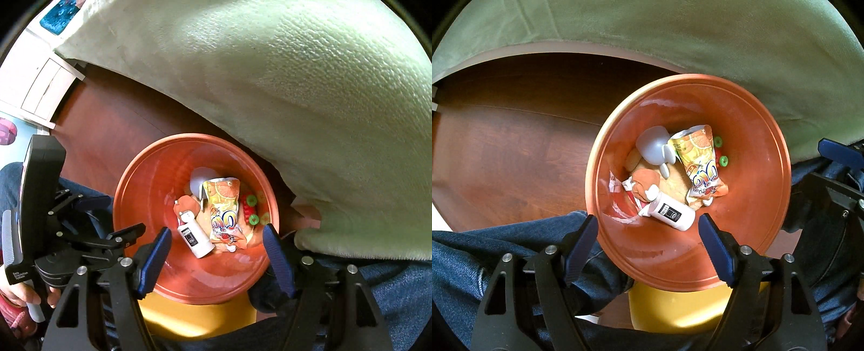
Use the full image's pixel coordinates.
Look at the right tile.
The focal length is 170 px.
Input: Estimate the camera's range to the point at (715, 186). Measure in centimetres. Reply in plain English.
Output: Depth: 26.3 cm.
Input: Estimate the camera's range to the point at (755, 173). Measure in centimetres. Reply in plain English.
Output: Depth: 21.6 cm.
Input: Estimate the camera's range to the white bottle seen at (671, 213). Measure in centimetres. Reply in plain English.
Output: Depth: 26.7 cm.
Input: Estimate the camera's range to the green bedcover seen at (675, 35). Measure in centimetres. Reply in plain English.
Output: Depth: 11.6 cm.
